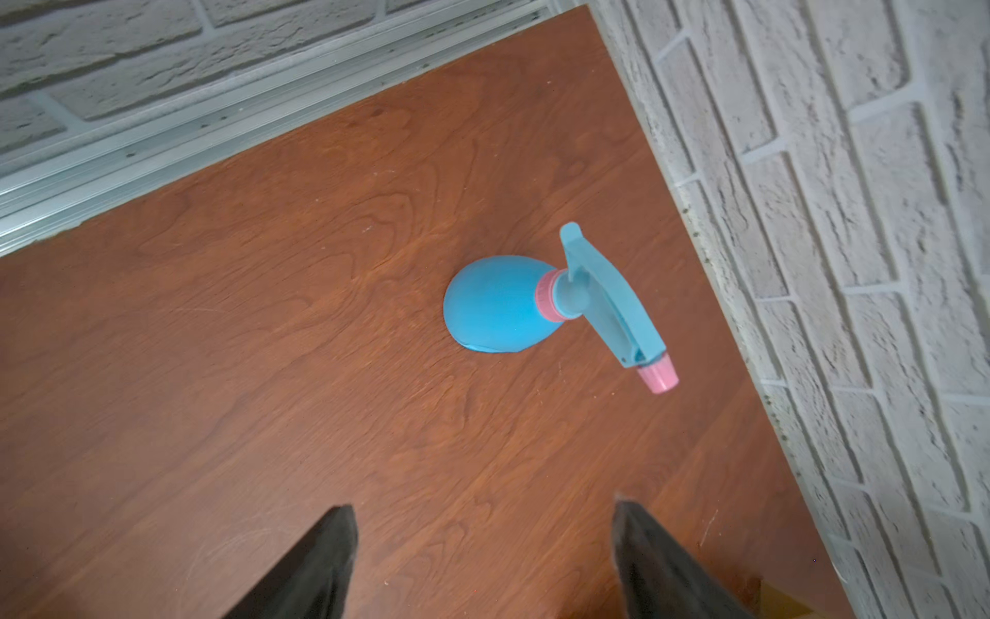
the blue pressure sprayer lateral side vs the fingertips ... right
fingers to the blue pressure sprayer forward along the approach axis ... 0.155 meters
